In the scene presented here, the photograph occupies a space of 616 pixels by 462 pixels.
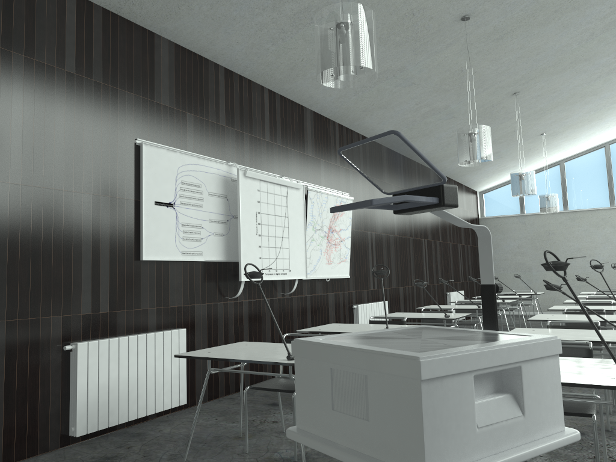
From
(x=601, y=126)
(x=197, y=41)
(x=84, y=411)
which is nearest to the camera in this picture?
(x=84, y=411)

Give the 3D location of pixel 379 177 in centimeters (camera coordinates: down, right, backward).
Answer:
(-16, 22, -160)

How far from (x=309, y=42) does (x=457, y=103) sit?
3433mm

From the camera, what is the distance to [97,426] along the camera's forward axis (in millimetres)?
3766

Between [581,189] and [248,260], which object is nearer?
[248,260]

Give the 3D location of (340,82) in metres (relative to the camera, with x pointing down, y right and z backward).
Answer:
(-0.92, 0.20, -3.28)

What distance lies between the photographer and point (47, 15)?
3.80 meters

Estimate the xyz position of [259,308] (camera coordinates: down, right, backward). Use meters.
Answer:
(0.81, -0.51, -5.59)

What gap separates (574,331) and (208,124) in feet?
11.9

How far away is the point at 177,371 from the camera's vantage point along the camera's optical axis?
444cm

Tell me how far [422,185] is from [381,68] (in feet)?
17.1

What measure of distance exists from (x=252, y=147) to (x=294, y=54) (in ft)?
3.51

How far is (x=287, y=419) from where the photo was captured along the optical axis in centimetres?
420

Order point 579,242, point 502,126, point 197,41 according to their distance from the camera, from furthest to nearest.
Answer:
1. point 579,242
2. point 502,126
3. point 197,41

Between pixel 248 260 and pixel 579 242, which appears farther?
pixel 579 242

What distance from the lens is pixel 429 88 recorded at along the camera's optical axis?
728cm

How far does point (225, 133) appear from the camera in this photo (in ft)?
17.6

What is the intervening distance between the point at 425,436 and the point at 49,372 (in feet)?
10.3

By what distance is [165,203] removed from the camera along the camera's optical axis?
452 centimetres

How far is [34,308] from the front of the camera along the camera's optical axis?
11.5ft

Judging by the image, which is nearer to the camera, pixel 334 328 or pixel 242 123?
pixel 334 328

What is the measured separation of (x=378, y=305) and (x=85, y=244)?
5.00m

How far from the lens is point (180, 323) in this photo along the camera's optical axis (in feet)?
15.1
